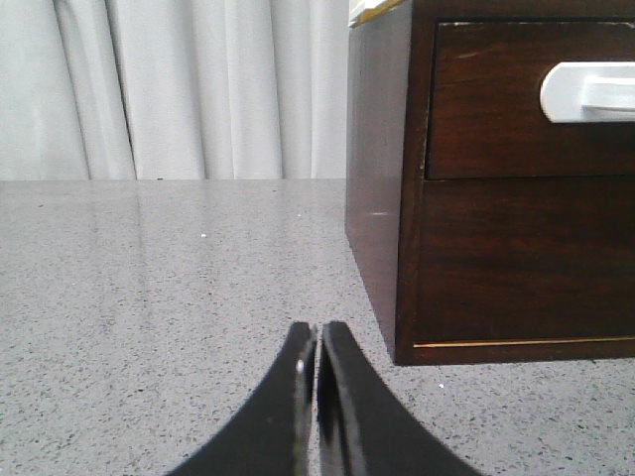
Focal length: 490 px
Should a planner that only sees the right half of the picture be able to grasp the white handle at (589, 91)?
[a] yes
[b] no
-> [a]
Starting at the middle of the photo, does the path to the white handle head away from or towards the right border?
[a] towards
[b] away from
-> [a]
